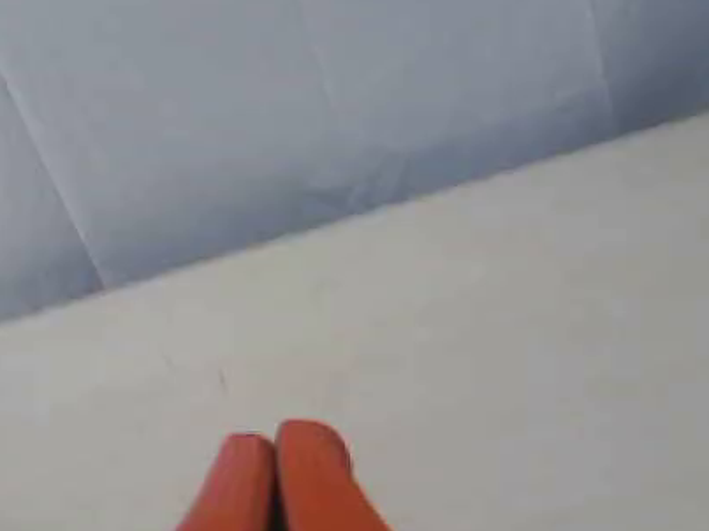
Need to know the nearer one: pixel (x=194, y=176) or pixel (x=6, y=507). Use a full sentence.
Comparing pixel (x=194, y=176) with pixel (x=6, y=507), the nearer to the camera is pixel (x=6, y=507).

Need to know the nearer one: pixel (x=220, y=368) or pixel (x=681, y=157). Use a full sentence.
Comparing pixel (x=220, y=368) with pixel (x=681, y=157), the nearer to the camera is pixel (x=220, y=368).

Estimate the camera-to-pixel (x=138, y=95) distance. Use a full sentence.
Pixel (x=138, y=95) is at a depth of 671 mm.

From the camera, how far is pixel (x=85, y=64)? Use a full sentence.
Seen from the camera, pixel (x=85, y=64) lies at a depth of 656 mm.

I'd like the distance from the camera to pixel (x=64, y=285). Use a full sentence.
The depth of pixel (x=64, y=285) is 738 mm.

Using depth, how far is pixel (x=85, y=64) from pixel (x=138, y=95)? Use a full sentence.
The distance separating pixel (x=85, y=64) and pixel (x=138, y=95) is roughly 46 mm.

